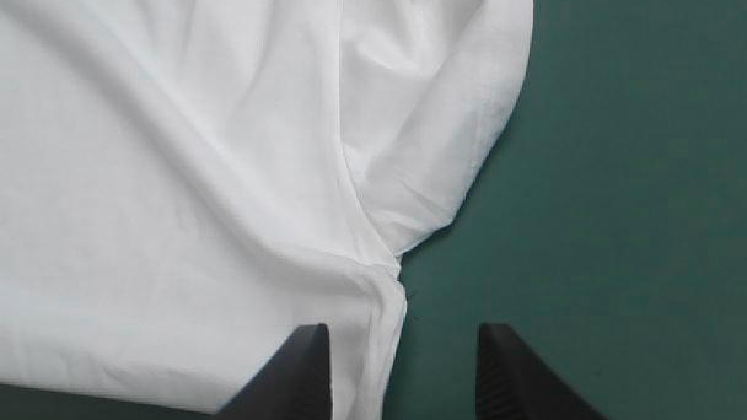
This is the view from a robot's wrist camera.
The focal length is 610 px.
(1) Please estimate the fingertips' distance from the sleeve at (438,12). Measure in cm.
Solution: 25.5 cm
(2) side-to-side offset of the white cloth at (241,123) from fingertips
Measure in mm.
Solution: Left: 82 mm
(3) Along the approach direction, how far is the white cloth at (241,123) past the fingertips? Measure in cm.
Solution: 21.4 cm
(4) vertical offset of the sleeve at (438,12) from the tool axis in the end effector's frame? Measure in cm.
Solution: Up: 5.5 cm
